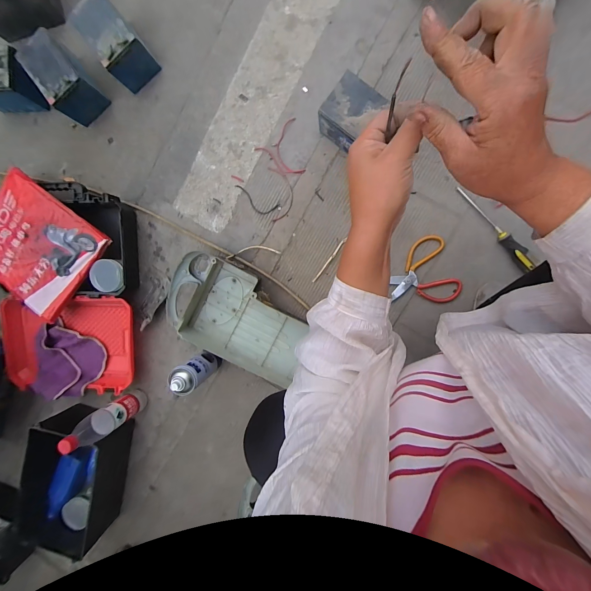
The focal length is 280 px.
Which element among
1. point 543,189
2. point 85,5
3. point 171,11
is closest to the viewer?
point 543,189

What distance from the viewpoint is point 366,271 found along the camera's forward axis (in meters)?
0.30

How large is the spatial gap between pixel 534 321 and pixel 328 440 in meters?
0.31

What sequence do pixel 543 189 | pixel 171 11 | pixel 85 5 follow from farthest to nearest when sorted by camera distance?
pixel 171 11, pixel 85 5, pixel 543 189

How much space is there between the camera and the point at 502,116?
0.20 meters

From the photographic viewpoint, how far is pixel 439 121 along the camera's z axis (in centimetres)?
22.6

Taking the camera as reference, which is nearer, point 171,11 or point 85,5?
point 85,5

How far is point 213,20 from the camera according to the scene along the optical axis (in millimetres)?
703

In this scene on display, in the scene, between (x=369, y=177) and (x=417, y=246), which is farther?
(x=417, y=246)

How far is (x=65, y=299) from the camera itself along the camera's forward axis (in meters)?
0.72

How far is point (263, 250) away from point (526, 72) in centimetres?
58.2

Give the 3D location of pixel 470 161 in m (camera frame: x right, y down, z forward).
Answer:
(0.142, -0.109, 0.229)

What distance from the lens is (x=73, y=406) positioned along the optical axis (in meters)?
0.83

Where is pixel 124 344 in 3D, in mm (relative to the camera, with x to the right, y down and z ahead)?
(-468, 134, 775)

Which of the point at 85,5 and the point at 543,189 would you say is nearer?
the point at 543,189

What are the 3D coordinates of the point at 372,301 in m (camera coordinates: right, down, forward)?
(0.087, 0.007, 0.316)

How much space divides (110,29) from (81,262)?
53.3 cm

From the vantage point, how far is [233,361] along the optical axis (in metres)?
0.72

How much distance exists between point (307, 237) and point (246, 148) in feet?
0.88

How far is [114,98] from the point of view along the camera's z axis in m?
0.76

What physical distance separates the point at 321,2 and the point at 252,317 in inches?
30.01

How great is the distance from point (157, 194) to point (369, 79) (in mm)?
601

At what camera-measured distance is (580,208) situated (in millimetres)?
225
